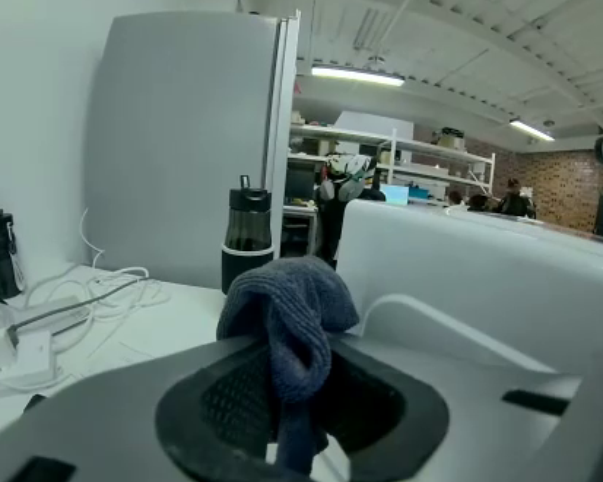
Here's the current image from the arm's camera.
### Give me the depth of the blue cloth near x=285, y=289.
0.087 meters

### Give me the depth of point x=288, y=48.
0.459 meters

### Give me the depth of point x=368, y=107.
3.130 meters

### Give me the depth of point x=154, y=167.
0.479 meters

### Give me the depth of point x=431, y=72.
2.430 meters

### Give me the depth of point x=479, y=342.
0.077 meters

